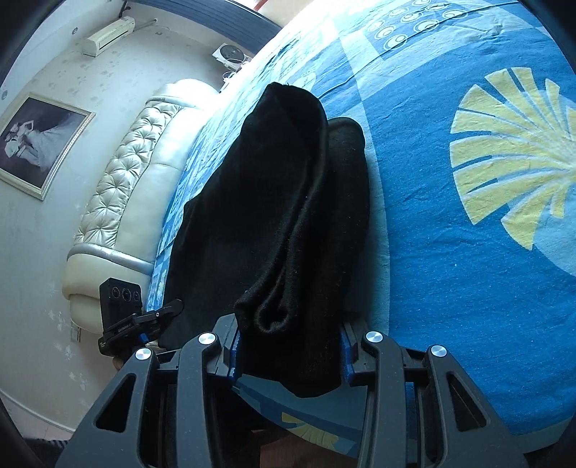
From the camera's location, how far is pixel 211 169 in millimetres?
551

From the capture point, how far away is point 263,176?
0.408 ft

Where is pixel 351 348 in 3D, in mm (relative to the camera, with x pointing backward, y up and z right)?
(-76, -41, 23)

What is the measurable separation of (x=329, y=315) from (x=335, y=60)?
0.319 metres

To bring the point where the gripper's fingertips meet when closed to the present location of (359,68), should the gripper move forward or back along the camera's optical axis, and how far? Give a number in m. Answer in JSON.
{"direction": "forward", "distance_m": 0.049}

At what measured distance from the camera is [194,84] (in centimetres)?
142.3

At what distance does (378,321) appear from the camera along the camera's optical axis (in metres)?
0.106

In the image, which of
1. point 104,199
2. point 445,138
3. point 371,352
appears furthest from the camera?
point 104,199

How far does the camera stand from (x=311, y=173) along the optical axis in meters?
0.105

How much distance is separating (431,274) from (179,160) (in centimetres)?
149.0

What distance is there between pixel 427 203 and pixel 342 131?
66 mm

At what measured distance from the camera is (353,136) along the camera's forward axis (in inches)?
4.69

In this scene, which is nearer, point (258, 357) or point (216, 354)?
point (216, 354)

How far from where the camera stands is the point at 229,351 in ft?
0.249

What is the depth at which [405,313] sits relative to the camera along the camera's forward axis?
0.313 feet

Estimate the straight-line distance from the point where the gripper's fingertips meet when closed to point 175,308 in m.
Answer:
0.181

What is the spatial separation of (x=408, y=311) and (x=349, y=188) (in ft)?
0.225

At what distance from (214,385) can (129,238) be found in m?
1.255

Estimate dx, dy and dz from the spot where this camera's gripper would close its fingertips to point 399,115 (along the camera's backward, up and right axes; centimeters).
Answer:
(-0.1, 13.1, 8.0)

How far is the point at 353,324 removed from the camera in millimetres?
90

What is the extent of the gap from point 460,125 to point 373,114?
78 mm

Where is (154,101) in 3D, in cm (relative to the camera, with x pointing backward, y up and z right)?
(-125.3, 112.6, -109.4)

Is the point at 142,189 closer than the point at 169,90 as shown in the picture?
Yes

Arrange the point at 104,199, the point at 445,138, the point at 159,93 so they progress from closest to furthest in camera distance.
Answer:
the point at 445,138
the point at 104,199
the point at 159,93

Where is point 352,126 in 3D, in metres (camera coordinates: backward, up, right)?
(-0.124, 0.074, 0.039)

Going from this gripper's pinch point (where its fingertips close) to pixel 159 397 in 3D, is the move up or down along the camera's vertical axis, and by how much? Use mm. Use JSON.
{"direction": "down", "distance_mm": 18}

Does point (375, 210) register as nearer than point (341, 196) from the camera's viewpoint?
No
